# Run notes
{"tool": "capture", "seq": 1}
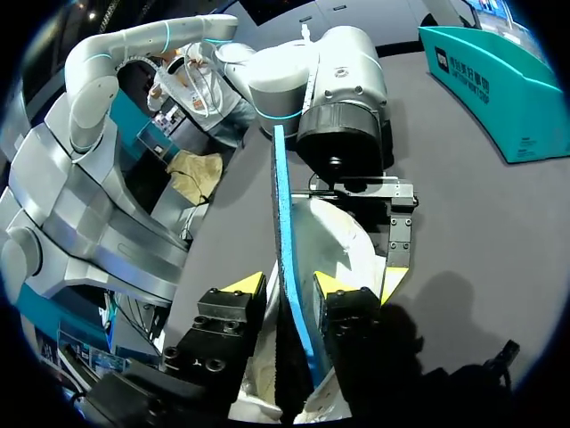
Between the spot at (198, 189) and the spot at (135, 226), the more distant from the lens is the spot at (198, 189).
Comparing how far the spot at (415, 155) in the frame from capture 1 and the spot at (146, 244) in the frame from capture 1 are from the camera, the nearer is the spot at (415, 155) in the frame from capture 1.
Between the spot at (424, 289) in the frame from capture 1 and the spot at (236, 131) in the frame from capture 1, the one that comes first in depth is the spot at (424, 289) in the frame from capture 1.
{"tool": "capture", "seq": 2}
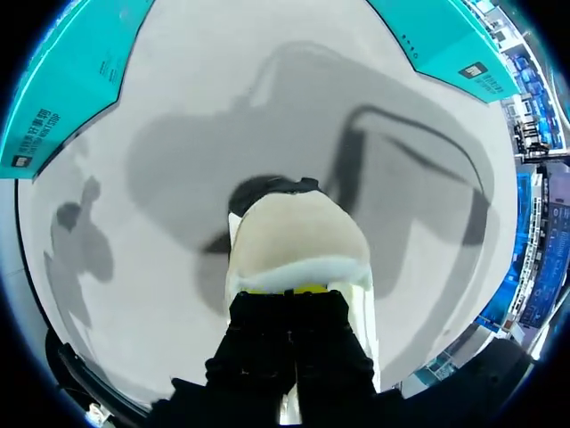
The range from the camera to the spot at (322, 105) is 16.6 cm.
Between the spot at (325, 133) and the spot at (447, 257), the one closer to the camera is the spot at (325, 133).
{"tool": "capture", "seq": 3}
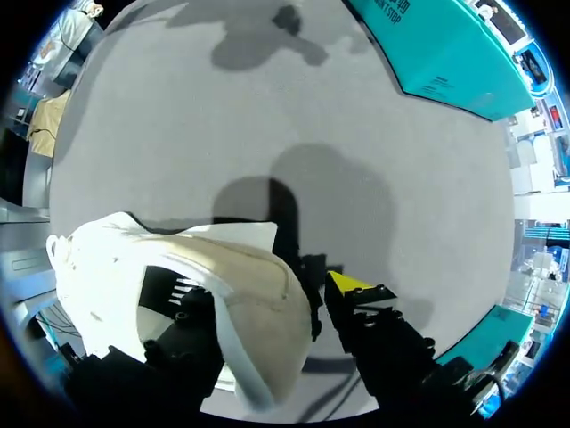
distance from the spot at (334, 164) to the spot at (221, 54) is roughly 17.7 cm
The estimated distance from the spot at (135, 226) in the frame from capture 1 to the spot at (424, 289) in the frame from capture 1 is 77.4 cm.
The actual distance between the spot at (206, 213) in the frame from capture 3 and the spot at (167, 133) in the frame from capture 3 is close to 9.1 cm.
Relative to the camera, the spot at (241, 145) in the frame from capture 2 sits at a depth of 15.8 cm.
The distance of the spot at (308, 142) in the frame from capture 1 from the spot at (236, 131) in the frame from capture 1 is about 134.9 cm.
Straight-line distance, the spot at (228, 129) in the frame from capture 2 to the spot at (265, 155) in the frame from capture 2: 4.3 cm.
